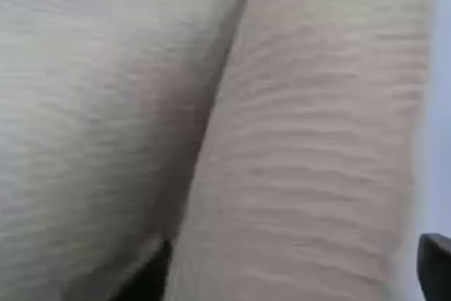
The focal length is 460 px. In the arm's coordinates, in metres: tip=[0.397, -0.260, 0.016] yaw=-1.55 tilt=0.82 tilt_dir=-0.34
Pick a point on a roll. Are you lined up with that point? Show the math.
Roll: at (290, 206)
Going straight down, the gripper lands at: (293, 261)
Gap right in the picture ≈ -0.009 m
Gap up in the picture ≈ 0.006 m
Picture right, in the arm's axes = (cos(yaw), sin(yaw)) = (cos(-1.55), sin(-1.55)) = (0.021, -1.000)
Picture up, in the arm's axes = (-sin(yaw), cos(yaw)) = (1.000, 0.021)
Move = gap right × picture right + gap up × picture up = -0.009 × (0.021, -1.000) + 0.006 × (1.000, 0.021) = (0.006, 0.009) m
New position = tip + move = (0.397, -0.260) + (0.006, 0.009) = (0.403, -0.251) m
Distance to move = √(0.006² + 0.009²) = 0.011 m
Lined up (within 0.02 m)? 0.011 < 0.02, so yes
